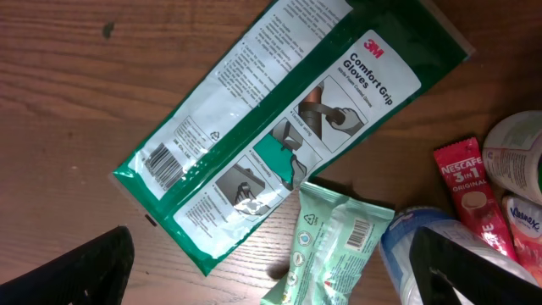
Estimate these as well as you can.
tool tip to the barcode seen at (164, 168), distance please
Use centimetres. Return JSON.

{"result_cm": 19.1}

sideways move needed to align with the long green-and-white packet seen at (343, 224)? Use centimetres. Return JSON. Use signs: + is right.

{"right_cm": 6.4}

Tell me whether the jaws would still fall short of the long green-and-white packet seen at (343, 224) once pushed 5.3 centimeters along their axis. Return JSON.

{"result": true}

